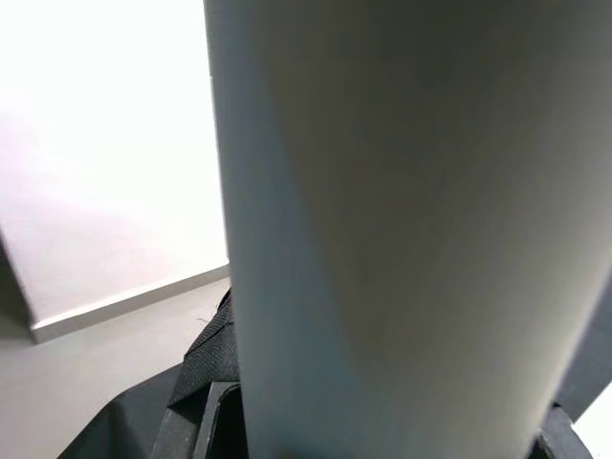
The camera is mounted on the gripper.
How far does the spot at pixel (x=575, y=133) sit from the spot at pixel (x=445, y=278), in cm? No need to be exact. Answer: Approx. 2 centimetres
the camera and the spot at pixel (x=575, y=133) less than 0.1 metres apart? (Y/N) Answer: Y
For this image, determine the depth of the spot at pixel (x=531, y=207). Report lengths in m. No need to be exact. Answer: Approx. 0.05 metres
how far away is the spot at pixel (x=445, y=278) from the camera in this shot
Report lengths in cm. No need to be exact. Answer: Approx. 5 centimetres
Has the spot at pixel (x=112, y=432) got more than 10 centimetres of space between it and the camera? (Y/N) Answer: Y
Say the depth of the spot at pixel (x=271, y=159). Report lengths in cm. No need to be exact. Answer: Approx. 5 centimetres
